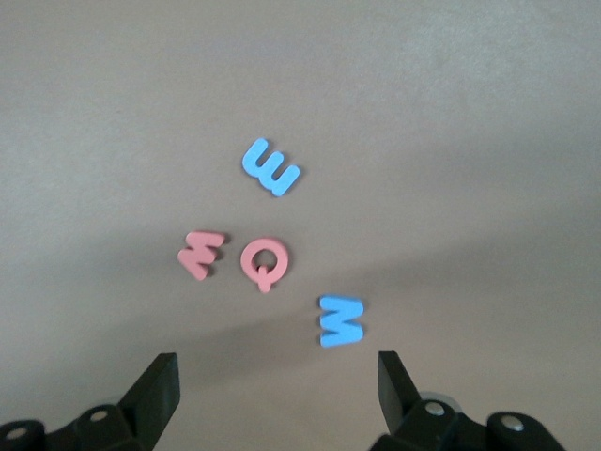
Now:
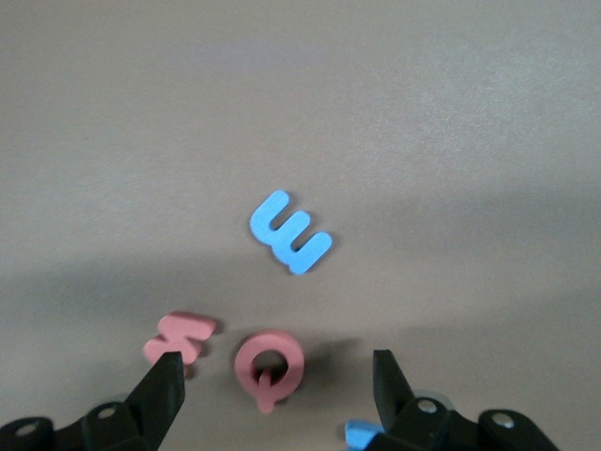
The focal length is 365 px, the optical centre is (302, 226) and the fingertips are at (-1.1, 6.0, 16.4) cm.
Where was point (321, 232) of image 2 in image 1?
[292, 165]
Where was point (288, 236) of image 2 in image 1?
[269, 170]
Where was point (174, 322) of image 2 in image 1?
[196, 236]
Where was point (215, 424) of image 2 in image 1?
[231, 304]
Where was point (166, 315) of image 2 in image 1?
[190, 232]
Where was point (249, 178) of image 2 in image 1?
[238, 131]
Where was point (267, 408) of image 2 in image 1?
[265, 289]
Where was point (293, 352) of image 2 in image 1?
[280, 250]
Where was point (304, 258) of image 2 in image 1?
[282, 184]
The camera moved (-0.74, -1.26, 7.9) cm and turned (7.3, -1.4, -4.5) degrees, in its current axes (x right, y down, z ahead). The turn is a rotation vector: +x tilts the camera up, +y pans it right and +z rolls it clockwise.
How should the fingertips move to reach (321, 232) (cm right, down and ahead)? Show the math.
Same point in image 1: (292, 165)
Lens distortion: small
Without the rotation = (292, 165) rotated by (-7.3, 1.4, 4.5) degrees = (304, 212)
Disparity in y = 212 - 232 = -20 px
Pixels from centre = 212 - 226 = -14 px
Depth = (focal length * move down - pixels from centre * move ahead) / disparity = (365 * (-1.26) - (-14) * 7.9) / (-20) = (-459.9 - (-110.6)) / (-20) = -349.3 / (-20) = 17.5 cm
Right of the camera = (x - centre x) * depth / focal length = (321 - 302) * 17.5 / 365 = 0.9 cm
Down from the camera = (y - centre y) * depth / focal length = (232 - 226) * 17.5 / 365 = 0.3 cm
From the fingertips = (right, down, depth) - fingertips = (0.9, 0.3, 17.5) - (-1.1, 6.0, 16.4) = (2.0, -5.7, 1.1) cm
Between the fingers? no
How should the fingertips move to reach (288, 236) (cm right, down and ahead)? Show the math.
Same point in image 1: (269, 170)
Lens distortion: small
Without the rotation = (269, 170) rotated by (-7.3, 1.4, 4.5) degrees = (281, 215)
Disparity in y = 215 - 236 = -21 px
Pixels from centre = 215 - 226 = -11 px
Depth = (focal length * move down - pixels from centre * move ahead) / disparity = (365 * (-1.26) - (-11) * 7.9) / (-21) = (-459.9 - (-86.9)) / (-21) = -373 / (-21) = 17.8 cm
Right of the camera = (x - centre x) * depth / focal length = (288 - 302) * 17.8 / 365 = -0.7 cm
Down from the camera = (y - centre y) * depth / focal length = (236 - 226) * 17.8 / 365 = 0.5 cm
From the fingertips = (right, down, depth) - fingertips = (-0.7, 0.5, 17.8) - (-1.1, 6.0, 16.4) = (0.4, -5.5, 1.4) cm
Between the fingers? no
